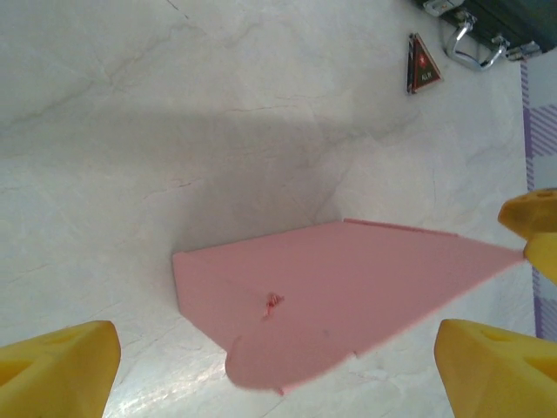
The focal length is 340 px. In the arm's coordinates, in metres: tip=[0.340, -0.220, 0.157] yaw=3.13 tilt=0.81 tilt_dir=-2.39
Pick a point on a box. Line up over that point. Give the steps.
Box: at (331, 296)
Spot straight below the gripper: (135, 283)
Gap right in the picture ≈ 0.048 m
Gap up in the picture ≈ 0.003 m
Picture right, in the arm's axes = (cos(yaw), sin(yaw)) = (cos(3.13), sin(3.13)) = (-1.000, 0.012)
Picture up, in the arm's axes = (-sin(yaw), cos(yaw)) = (-0.012, -1.000)
Move = gap right × picture right + gap up × picture up = 0.048 × (-1.000, 0.012) + 0.003 × (-0.012, -1.000) = (-0.048, -0.002) m
Goal = tip + move = (0.340, -0.220) + (-0.048, -0.002) = (0.292, -0.222) m
Length of the move = √((-0.048)² + (-0.002)²) = 0.048 m
Already lined up (within 0.02 m)? 0.048 ≥ 0.02, so no
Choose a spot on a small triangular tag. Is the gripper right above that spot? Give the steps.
Small triangular tag: at (424, 65)
Spot straight below the gripper: (135, 283)
Gap right in the picture ≈ 0.294 m
Gap up in the picture ≈ 0.210 m
Picture right, in the arm's axes = (cos(yaw), sin(yaw)) = (cos(3.13), sin(3.13)) = (-1.000, 0.012)
Picture up, in the arm's axes = (-sin(yaw), cos(yaw)) = (-0.012, -1.000)
Move = gap right × picture right + gap up × picture up = 0.294 × (-1.000, 0.012) + 0.210 × (-0.012, -1.000) = (-0.297, -0.206) m
Goal = tip + move = (0.340, -0.220) + (-0.297, -0.206) = (0.043, -0.426) m
Length of the move = √((-0.297)² + (-0.206)²) = 0.361 m
Lined up (within 0.02 m)? 0.361 ≥ 0.02, so no
